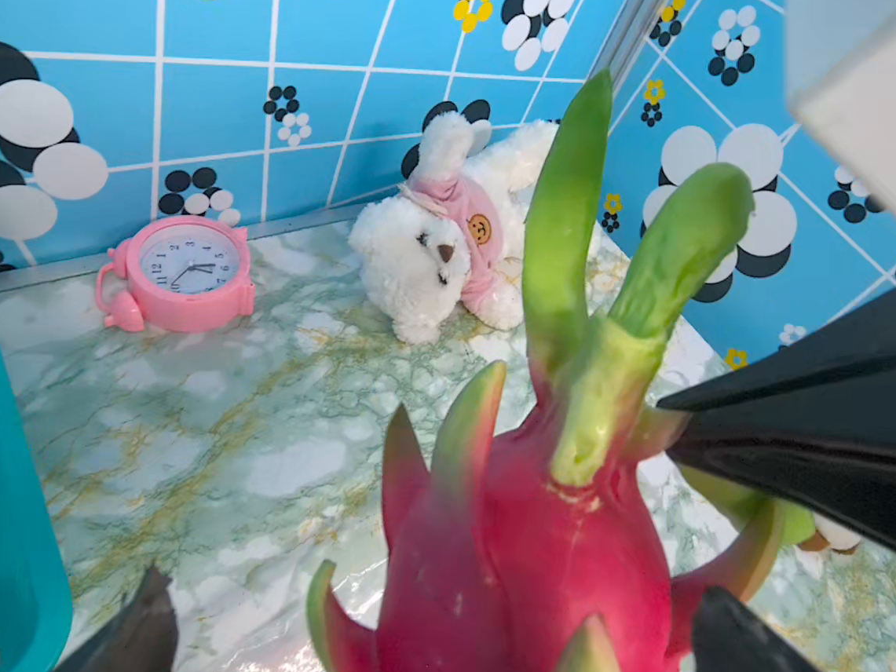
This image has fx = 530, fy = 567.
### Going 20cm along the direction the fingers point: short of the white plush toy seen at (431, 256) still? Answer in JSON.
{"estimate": true}

